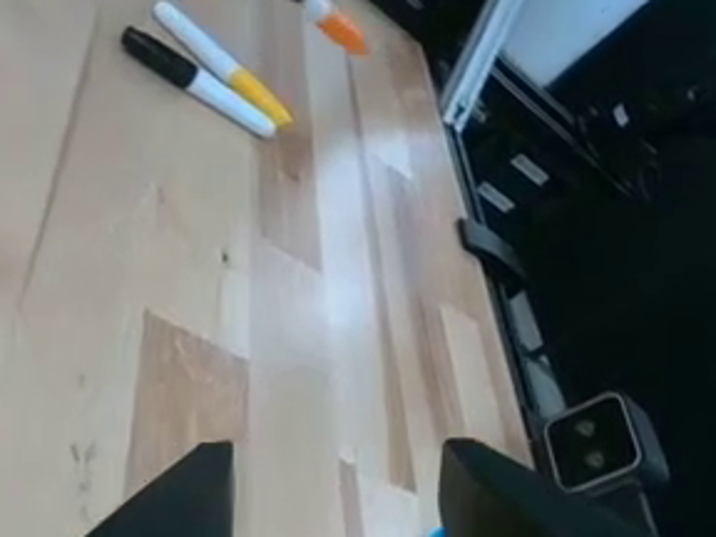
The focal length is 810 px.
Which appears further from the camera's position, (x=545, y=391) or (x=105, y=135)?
(x=545, y=391)

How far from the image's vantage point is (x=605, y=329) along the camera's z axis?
101.13 inches

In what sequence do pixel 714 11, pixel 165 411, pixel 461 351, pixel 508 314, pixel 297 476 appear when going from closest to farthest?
pixel 165 411, pixel 297 476, pixel 461 351, pixel 508 314, pixel 714 11

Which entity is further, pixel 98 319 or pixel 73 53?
pixel 73 53

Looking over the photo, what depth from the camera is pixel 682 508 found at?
6.984ft

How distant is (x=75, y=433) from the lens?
8.92 inches

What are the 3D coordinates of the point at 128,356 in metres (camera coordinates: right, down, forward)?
(-0.077, 0.029, 0.260)

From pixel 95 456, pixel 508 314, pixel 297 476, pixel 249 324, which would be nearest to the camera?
pixel 95 456

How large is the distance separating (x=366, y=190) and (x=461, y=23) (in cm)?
29.2

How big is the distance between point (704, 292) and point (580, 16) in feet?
4.81

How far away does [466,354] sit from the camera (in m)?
0.44

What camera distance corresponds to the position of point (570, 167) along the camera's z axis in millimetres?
822

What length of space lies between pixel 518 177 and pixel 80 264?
60.5 centimetres

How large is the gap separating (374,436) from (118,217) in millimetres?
136

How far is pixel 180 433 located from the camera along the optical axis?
257 mm

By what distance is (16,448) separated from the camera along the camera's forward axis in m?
0.21

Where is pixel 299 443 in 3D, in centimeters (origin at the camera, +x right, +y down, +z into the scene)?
(-2.2, 6.6, 29.7)

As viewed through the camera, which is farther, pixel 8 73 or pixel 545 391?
pixel 545 391

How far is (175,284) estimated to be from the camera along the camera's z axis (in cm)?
29.9

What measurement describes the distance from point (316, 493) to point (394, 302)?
5.75 inches

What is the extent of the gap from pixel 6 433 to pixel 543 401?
312 millimetres

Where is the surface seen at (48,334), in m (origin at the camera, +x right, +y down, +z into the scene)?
(-0.097, 0.020, 0.241)

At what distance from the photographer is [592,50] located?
125.79 inches
